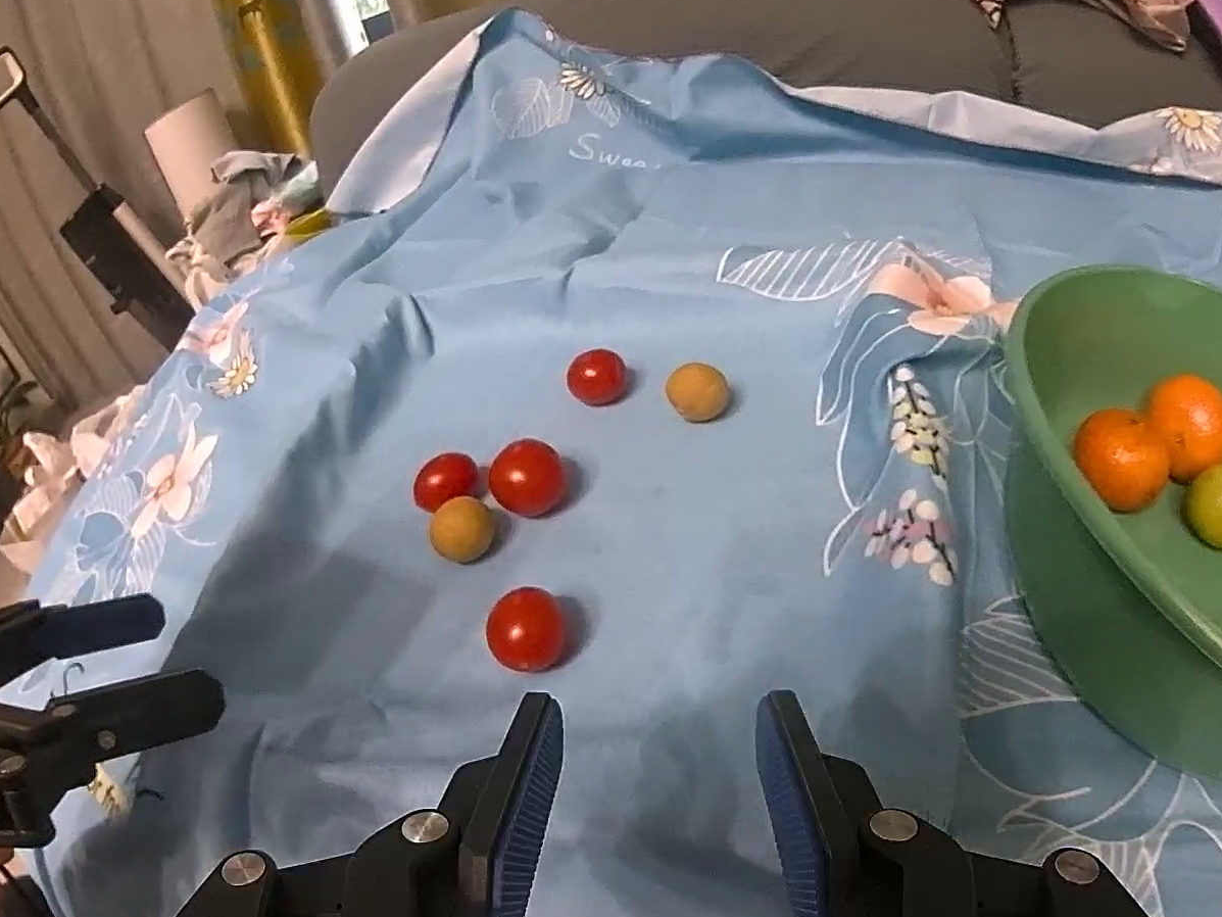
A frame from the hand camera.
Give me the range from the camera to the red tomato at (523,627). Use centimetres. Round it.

Roughly 20 centimetres

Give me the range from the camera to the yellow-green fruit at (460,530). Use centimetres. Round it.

Roughly 23 centimetres

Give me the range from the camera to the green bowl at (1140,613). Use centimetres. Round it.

Roughly 12 centimetres

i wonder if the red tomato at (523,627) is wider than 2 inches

No

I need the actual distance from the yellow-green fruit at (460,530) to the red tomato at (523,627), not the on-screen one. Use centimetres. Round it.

Roughly 6 centimetres

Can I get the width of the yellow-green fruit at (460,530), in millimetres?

Roughly 26 millimetres

